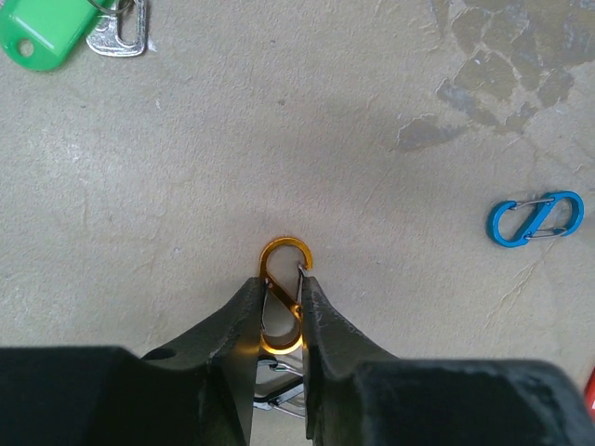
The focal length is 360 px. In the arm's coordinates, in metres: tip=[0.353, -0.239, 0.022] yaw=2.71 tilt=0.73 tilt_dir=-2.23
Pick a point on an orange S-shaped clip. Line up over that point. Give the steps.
Orange S-shaped clip: pixel (284, 348)
Where the gripper would land: (279, 282)
Error right in the picture ≈ 0.001 m
Error up in the picture ≈ -0.029 m
Picture right, in the arm's axes = (cos(yaw), sin(yaw)) = (cos(2.71), sin(2.71)) = (-0.908, 0.418)
Picture up, in the arm's axes = (-sin(yaw), cos(yaw)) = (-0.418, -0.908)
Move = error right × picture right + error up × picture up = 0.001 × (-0.908, 0.418) + (-0.029) × (-0.418, -0.908) = (0.011, 0.027) m
Goal = tip + move = (0.353, -0.239) + (0.011, 0.027) = (0.364, -0.212) m
Distance to move = √(0.011² + 0.027²) = 0.029 m
Lined up to begin with (within 0.02 m)? 0.029 ≥ 0.02, so no
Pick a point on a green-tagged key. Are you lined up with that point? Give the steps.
Green-tagged key: pixel (40, 30)
Where the gripper would land: (279, 282)
Error right in the picture ≈ -0.081 m
Error up in the picture ≈ 0.093 m
Picture right, in the arm's axes = (cos(yaw), sin(yaw)) = (cos(2.71), sin(2.71)) = (-0.908, 0.418)
Picture up, in the arm's axes = (-sin(yaw), cos(yaw)) = (-0.418, -0.908)
Move = error right × picture right + error up × picture up = -0.081 × (-0.908, 0.418) + 0.093 × (-0.418, -0.908) = (0.035, -0.118) m
Goal = tip + move = (0.353, -0.239) + (0.035, -0.118) = (0.388, -0.357) m
Distance to move = √(0.035² + (-0.118)²) = 0.123 m
Lined up (within 0.02 m)? 0.123 ≥ 0.02, so no
